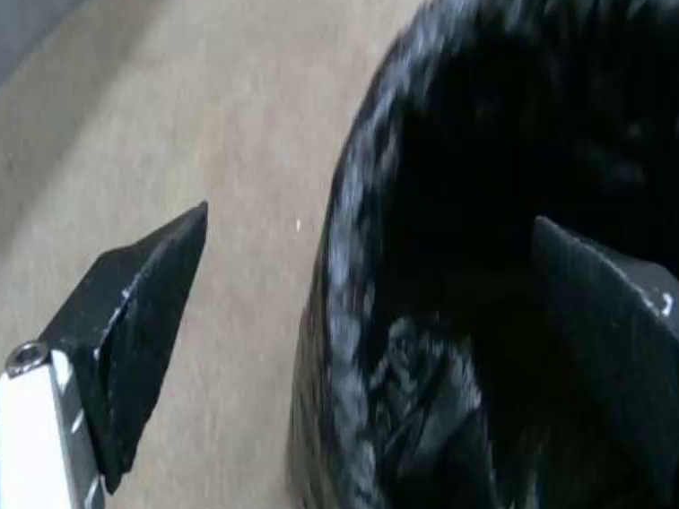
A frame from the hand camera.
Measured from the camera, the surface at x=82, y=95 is 45.8 centimeters away.
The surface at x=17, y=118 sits 43.8 centimeters from the camera.
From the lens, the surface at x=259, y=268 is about 41.6 centimeters away.
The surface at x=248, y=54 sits 50.3 centimeters from the camera.
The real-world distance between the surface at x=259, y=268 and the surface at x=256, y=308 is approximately 3.1 centimeters.
